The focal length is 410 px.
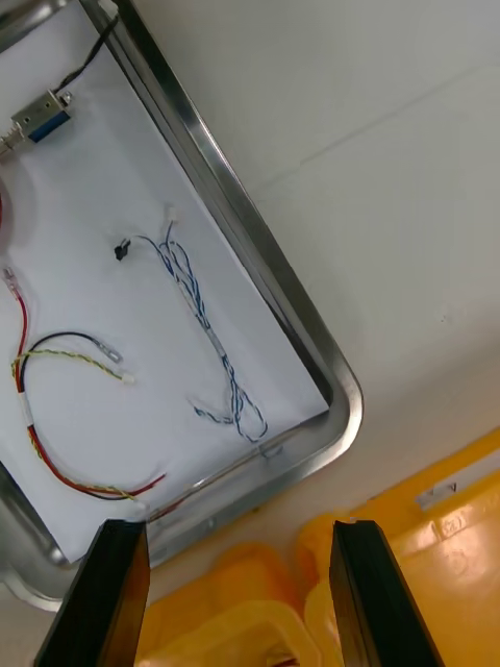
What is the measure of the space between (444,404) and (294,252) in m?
0.153

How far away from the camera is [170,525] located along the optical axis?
0.270 meters

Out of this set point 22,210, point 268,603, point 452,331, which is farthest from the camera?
point 452,331

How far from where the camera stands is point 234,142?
0.856 feet

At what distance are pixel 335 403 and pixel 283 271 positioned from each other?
0.094 meters

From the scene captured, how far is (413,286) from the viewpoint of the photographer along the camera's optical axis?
0.916 ft

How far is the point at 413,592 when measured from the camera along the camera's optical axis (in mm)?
305

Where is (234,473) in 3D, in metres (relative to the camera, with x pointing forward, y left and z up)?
(0.280, 0.004, -0.096)

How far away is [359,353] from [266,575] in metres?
0.159

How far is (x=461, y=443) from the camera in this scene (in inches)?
11.66

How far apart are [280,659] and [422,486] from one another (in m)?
0.173

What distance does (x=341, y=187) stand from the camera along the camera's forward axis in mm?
268

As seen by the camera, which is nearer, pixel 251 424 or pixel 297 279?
pixel 297 279

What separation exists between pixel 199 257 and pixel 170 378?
3.24 inches

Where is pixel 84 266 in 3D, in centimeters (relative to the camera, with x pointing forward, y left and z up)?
(26.4, 10.0, 4.3)

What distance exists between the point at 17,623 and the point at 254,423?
231mm

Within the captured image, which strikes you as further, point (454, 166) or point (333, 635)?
point (454, 166)

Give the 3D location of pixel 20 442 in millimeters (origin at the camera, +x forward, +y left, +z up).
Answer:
(276, 149, -74)

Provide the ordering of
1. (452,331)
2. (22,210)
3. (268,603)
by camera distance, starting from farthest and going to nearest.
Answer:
1. (452,331)
2. (22,210)
3. (268,603)

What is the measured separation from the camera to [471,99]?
26.5 centimetres

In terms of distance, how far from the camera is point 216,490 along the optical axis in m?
0.276

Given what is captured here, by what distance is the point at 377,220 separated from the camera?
27.2 centimetres

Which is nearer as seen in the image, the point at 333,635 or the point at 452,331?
the point at 333,635
